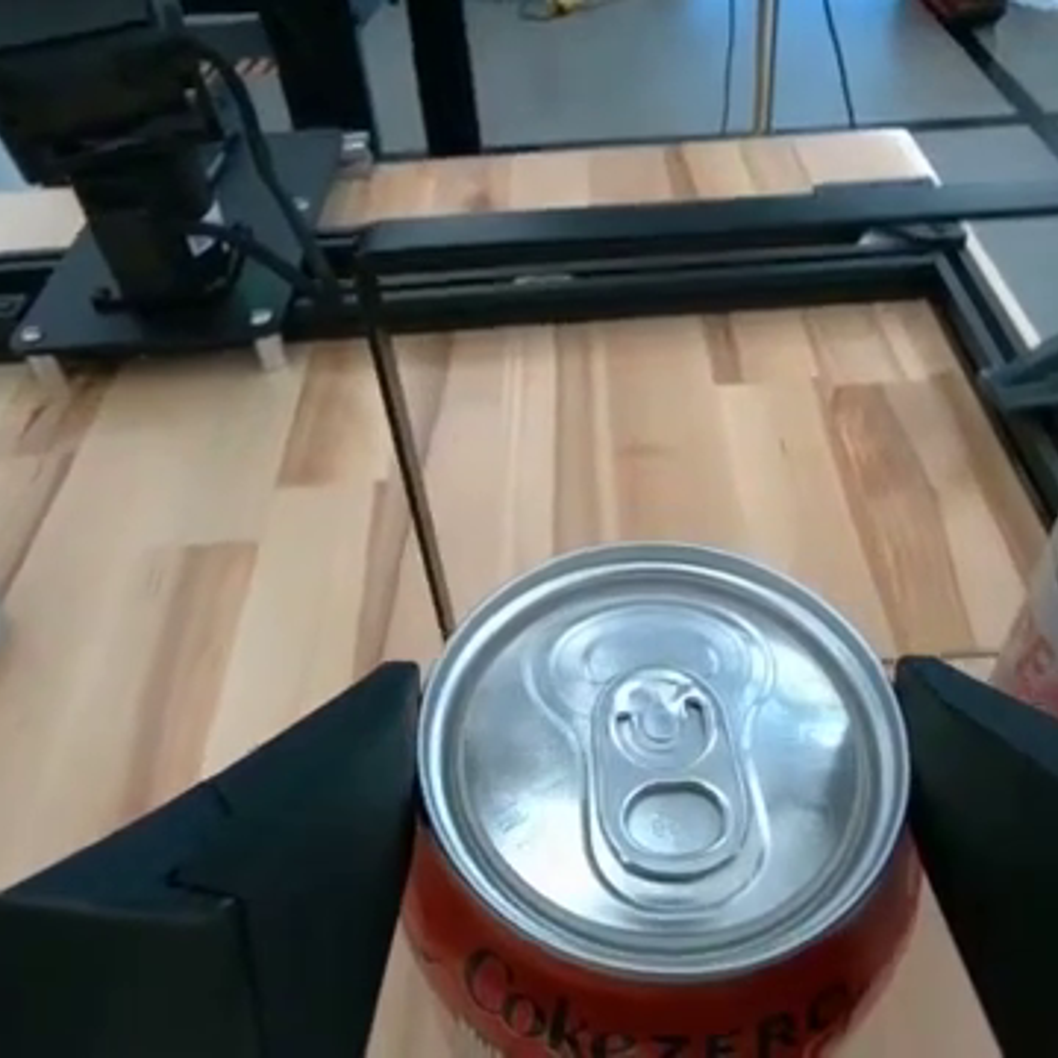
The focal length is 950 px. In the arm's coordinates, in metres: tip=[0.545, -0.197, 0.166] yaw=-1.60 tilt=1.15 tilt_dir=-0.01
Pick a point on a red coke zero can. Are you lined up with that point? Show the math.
Red coke zero can: pixel (659, 780)
Going straight down, the gripper lands at: (674, 696)
Error right in the picture ≈ -0.003 m
Error up in the picture ≈ -0.013 m
Picture right, in the arm's axes = (cos(yaw), sin(yaw)) = (cos(-1.60), sin(-1.60)) = (-0.029, -1.000)
Picture up, in the arm's axes = (-sin(yaw), cos(yaw)) = (1.000, -0.029)
Move = error right × picture right + error up × picture up = -0.003 × (-0.029, -1.000) + (-0.013) × (1.000, -0.029) = (-0.013, 0.003) m
Target = tip + move = (0.545, -0.197) + (-0.013, 0.003) = (0.532, -0.194) m
Distance to move = √((-0.013)² + 0.003²) = 0.013 m
Lined up (within 0.02 m)? 0.013 < 0.02, so yes
